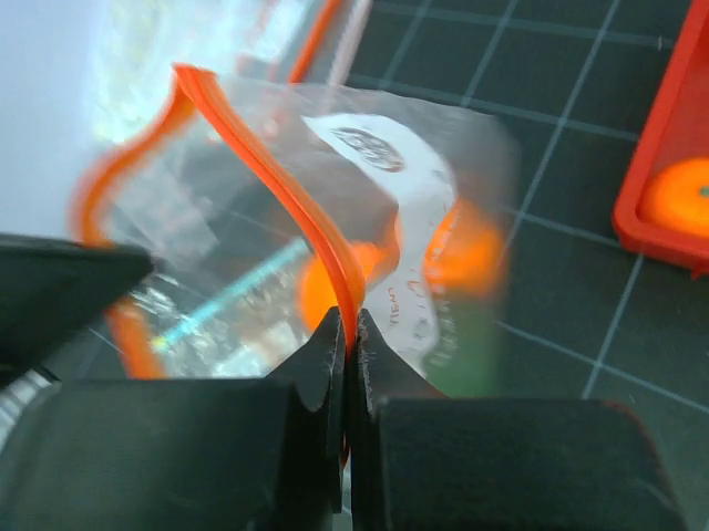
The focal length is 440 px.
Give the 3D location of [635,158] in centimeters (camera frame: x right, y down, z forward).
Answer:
(21.3, -8.1, 32.8)

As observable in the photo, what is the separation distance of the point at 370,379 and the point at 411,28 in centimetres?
55.0

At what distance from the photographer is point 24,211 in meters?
0.581

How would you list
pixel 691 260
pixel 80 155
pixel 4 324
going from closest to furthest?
pixel 4 324 → pixel 691 260 → pixel 80 155

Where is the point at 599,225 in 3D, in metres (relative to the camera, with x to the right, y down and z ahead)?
(0.224, -0.037, 0.395)

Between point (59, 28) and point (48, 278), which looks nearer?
point (48, 278)

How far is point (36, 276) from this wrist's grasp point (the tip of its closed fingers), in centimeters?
13.2

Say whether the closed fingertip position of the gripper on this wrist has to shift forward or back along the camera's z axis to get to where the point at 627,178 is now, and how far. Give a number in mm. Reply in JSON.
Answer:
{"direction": "forward", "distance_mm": 176}

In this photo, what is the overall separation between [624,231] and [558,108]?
7.14 inches

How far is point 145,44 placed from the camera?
63.3 cm

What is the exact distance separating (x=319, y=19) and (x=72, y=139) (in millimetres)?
380

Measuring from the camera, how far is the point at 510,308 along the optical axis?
1.316 ft

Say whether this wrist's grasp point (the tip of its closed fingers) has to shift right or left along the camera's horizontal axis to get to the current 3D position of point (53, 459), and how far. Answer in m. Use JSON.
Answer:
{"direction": "left", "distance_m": 0.019}

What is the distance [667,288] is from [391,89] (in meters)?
0.351

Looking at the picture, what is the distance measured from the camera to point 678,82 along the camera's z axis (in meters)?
0.334

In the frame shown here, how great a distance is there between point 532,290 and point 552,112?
188mm

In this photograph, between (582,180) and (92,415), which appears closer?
(92,415)

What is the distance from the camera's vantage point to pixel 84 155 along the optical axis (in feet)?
2.032

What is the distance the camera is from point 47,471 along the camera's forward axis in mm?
30

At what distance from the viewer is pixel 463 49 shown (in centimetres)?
49.5

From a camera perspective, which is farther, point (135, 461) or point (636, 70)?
point (636, 70)

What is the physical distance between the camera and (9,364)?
0.574 feet

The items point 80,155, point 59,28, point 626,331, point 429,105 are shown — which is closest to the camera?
point 626,331

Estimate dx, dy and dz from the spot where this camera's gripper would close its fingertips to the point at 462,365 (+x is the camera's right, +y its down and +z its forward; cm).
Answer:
(10.1, 7.5, 25.2)

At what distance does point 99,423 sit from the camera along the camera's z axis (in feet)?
0.105

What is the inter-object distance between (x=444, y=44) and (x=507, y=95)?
4.18 inches

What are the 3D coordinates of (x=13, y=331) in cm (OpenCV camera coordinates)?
(-13.9, 2.7, 17.4)
